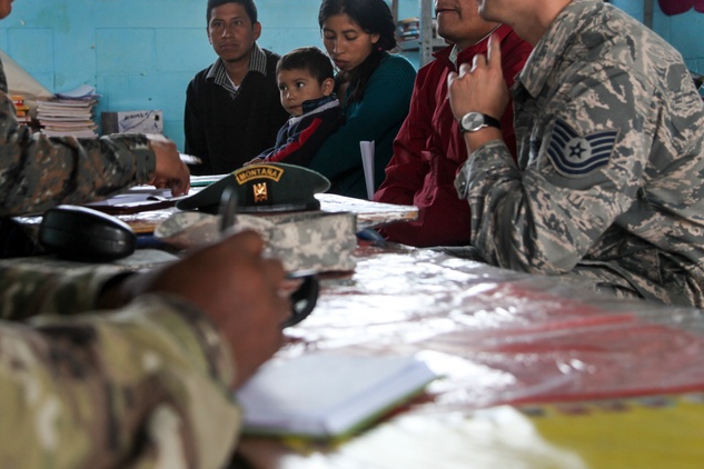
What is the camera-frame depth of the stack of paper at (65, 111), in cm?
474.2
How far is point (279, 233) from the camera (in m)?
1.132
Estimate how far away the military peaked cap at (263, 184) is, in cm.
150.9
